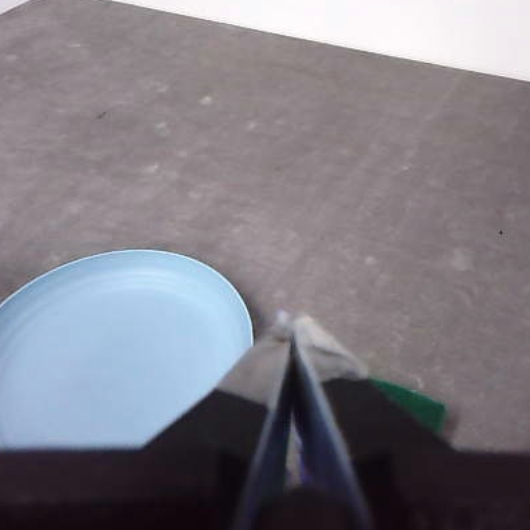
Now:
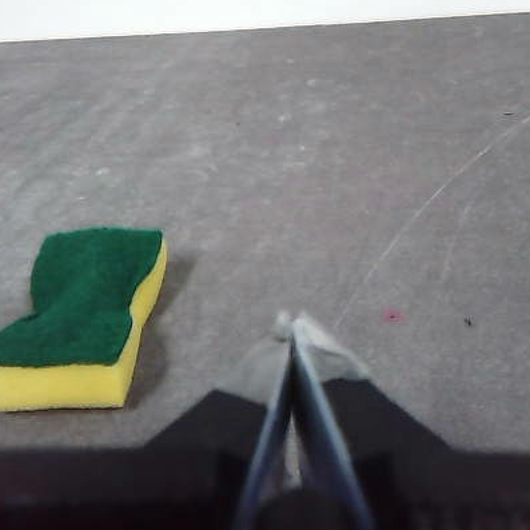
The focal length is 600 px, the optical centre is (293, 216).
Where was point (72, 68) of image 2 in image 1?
[338, 95]
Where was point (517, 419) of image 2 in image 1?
out of view
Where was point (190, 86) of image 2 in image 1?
[453, 156]
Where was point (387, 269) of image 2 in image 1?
out of view
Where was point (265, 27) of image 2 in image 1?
out of view
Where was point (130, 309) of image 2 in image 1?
hidden
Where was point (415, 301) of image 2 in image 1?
out of view
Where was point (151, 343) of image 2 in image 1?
hidden
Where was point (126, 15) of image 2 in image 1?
[394, 36]
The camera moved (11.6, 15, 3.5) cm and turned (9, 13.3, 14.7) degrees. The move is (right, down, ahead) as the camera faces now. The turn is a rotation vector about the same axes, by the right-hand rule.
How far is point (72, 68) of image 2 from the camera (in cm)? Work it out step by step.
In image 1: (338, 95)
Lens distortion: small
Without the rotation = (338, 95) rotated by (-9, -13.3, -14.7) degrees = (179, 200)
Disparity in y = 200 - 68 = 132 px
Pixels from centre = 200 - 216 = -16 px
Depth = (focal length · move down - pixels from centre · move ahead) / disparity = (600 · 15 - (-16) · 3.5) / 132 = (9000 - (-56)) / 132 = 9056 / 132 = 68.6 cm
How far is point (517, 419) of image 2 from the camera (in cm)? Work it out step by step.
In image 1: out of view, so can't triangulate
Depth by eye ≈ 25.1 cm
